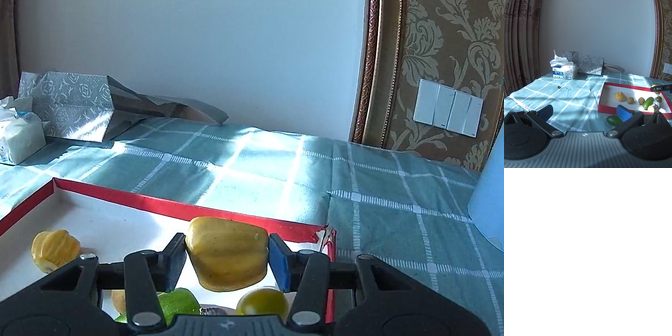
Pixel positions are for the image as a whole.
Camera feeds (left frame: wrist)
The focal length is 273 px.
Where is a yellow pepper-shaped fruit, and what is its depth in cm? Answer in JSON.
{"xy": [228, 254], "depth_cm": 11.9}
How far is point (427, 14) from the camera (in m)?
0.34
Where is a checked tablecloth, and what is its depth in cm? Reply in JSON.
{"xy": [393, 193], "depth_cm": 32.4}
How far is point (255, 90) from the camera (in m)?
0.62
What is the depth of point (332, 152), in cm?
43.0
